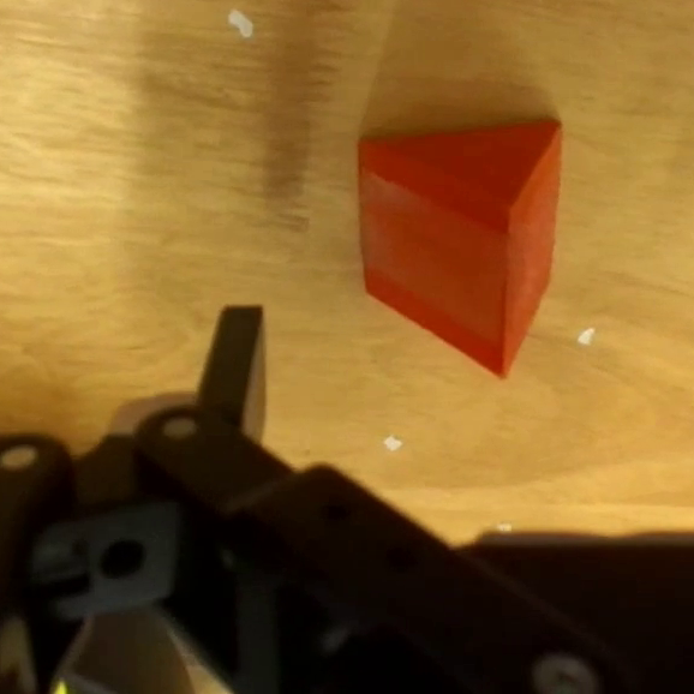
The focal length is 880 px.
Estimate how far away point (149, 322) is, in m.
0.21
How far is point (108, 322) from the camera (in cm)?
20.9
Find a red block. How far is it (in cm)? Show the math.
Pixel: (458, 187)
Opposite edges: (459, 132), (459, 348)
Size in the image = 348 - 132 = 216 px
True size ≈ 4.7 cm
Depth = focal length × true size / size in the image = 880 × 4.7 / 216 = 19.1 cm
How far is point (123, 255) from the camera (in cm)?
20.0
